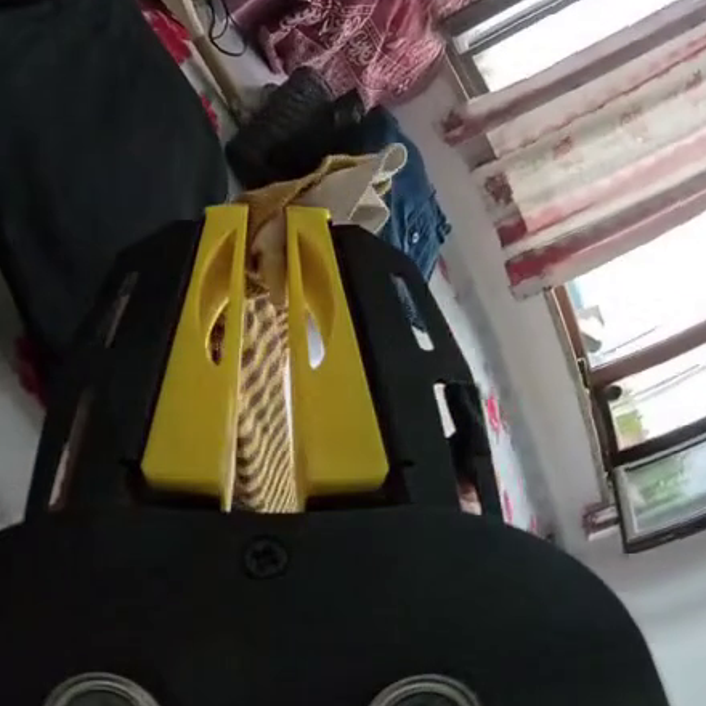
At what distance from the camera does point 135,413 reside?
0.07 metres

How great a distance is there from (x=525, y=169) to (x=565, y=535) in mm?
1918

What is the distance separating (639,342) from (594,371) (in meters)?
0.26

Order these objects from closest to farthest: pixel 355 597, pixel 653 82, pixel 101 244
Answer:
pixel 355 597
pixel 101 244
pixel 653 82

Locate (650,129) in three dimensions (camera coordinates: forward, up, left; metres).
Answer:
(1.410, 0.741, -1.190)

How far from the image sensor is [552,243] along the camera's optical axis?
1702 millimetres

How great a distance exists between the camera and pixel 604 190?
1569 mm

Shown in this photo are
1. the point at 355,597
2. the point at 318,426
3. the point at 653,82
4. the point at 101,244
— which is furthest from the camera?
the point at 653,82

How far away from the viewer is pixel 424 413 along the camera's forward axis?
0.08 meters

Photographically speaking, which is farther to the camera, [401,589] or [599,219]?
[599,219]

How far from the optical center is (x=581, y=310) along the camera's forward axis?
2.04 m

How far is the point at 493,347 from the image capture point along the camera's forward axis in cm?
192.1

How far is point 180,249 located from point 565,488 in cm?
254.6

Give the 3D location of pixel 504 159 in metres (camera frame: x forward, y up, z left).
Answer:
(1.608, 0.707, -0.615)

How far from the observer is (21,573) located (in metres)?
0.05

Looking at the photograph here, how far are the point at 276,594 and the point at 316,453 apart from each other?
2.4 cm

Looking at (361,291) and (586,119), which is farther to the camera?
(586,119)

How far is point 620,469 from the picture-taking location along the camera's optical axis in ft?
7.49

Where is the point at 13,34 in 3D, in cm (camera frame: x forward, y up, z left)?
(16.8, 17.6, 20.1)

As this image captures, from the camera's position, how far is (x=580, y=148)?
4.982 feet

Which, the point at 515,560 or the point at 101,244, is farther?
the point at 101,244

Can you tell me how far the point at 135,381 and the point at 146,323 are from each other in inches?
0.52

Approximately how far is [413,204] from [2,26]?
658 millimetres
